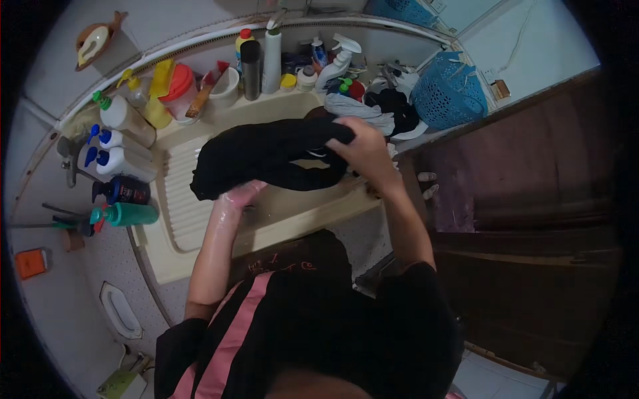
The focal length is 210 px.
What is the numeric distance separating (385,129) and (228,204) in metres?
0.53

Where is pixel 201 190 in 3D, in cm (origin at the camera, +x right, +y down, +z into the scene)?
(-21.9, -0.9, 35.0)

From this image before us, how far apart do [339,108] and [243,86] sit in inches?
11.94

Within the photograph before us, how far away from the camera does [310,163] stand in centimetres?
38.2

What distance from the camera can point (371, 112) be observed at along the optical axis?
572 mm

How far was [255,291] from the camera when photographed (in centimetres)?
28.5

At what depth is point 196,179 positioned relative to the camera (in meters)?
0.34

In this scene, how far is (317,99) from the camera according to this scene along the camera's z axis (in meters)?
0.67

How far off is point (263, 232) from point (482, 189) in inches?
96.52

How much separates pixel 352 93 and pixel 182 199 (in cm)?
67.0

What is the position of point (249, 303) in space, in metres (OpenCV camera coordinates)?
(-0.097, 0.157, 0.256)

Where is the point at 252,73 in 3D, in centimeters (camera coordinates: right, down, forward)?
(-17.7, -34.4, 48.1)

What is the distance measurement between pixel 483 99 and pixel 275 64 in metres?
0.91

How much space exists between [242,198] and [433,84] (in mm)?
806

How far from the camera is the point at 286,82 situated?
23.81 inches

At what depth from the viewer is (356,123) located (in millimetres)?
287

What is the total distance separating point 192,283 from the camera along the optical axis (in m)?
0.32

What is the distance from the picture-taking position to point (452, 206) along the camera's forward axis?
169.0cm
